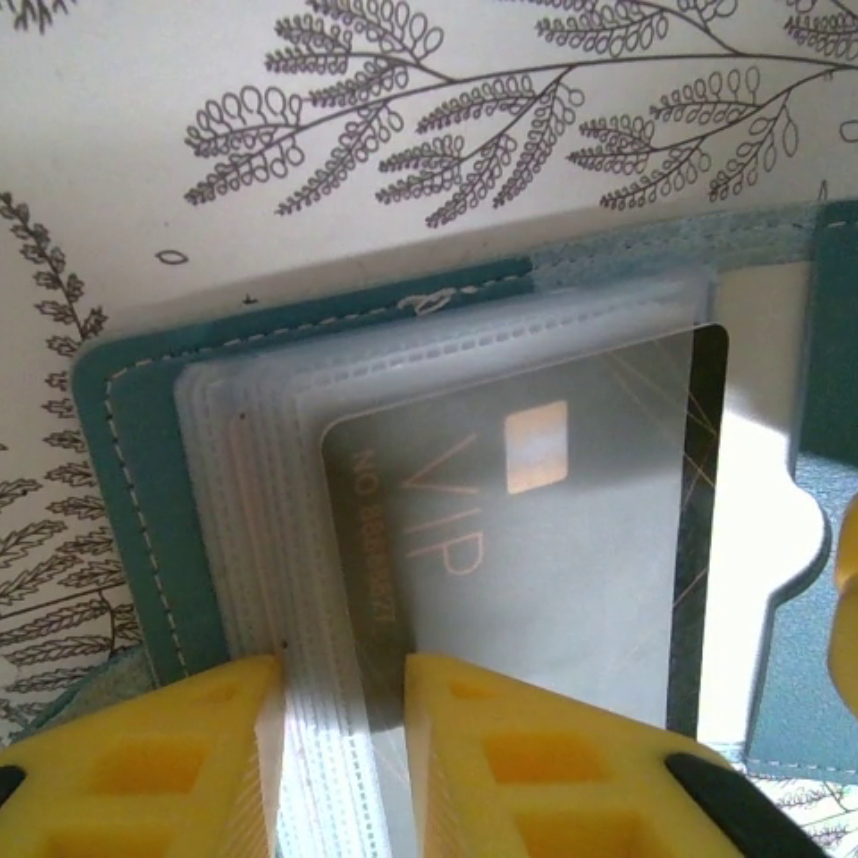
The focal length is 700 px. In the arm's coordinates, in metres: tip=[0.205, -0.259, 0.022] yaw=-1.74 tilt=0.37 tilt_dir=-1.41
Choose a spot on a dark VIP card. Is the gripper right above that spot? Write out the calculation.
Dark VIP card: pixel (515, 513)
Spot straight below the gripper: (343, 684)
Offset right in the picture ≈ 0.024 m
Offset up in the picture ≈ 0.022 m
Picture right, in the arm's axes = (cos(yaw), sin(yaw)) = (cos(-1.74), sin(-1.74)) = (-0.168, -0.986)
Picture up, in the arm's axes = (-sin(yaw), cos(yaw)) = (0.986, -0.168)
Move = offset right · picture right + offset up · picture up = 0.024 · (-0.168, -0.986) + 0.022 · (0.986, -0.168) = (0.018, -0.027) m
Target = tip + move = (0.205, -0.259) + (0.018, -0.027) = (0.223, -0.286) m
Distance to move = √(0.018² + (-0.027)²) = 0.032 m
Lined up (within 0.02 m)? 0.032 ≥ 0.02, so no
